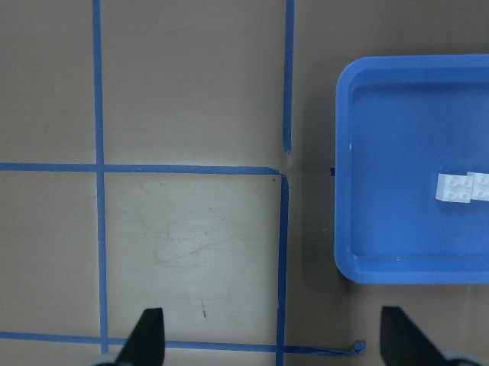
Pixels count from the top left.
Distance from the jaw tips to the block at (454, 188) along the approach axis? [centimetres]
26.1cm
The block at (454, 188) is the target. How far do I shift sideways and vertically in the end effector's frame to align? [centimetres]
right by 23.4cm, then up by 2.5cm
